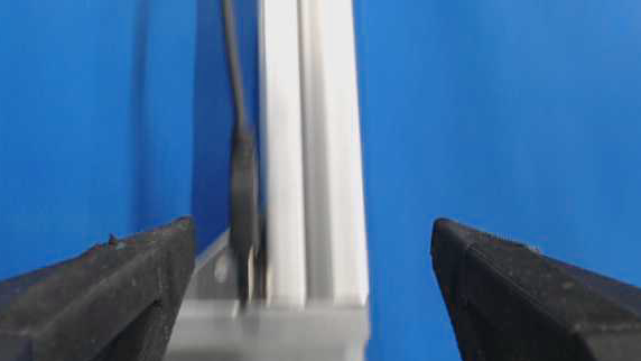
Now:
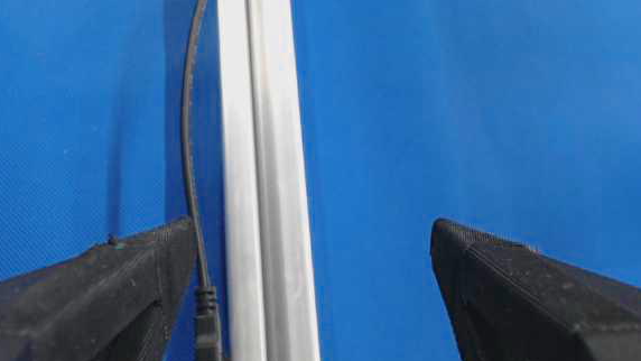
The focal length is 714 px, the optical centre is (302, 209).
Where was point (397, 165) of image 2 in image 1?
[443, 44]
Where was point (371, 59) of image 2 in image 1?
out of view
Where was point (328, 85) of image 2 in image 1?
out of view
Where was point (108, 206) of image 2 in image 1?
[133, 63]
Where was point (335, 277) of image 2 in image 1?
[375, 151]
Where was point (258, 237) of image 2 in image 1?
[297, 94]
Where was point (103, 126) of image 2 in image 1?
out of view
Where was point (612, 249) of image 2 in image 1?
out of view
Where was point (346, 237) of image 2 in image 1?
[388, 112]
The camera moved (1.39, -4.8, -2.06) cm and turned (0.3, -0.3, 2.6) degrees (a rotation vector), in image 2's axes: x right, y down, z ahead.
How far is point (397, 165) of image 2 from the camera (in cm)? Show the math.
Match in image 1: (443, 44)
Lens distortion: small
Without the rotation = (443, 44) rotated by (-0.3, 0.3, -2.6) degrees = (439, 41)
Parallax in y = 41 - 165 = -124 px
Pixels from centre = 41 - 209 = -168 px
Depth = (focal length × move down - pixels from centre × move ahead) / parallax = (714 × (-4.8) - (-168) × (-2.06)) / (-124) = (-3427.2 - 346.08) / (-124) = -3773.28 / (-124) = 30.4 cm
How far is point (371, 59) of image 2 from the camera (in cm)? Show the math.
Match in image 1: out of view, so can't triangulate
Estimated depth ≈ 32.4 cm
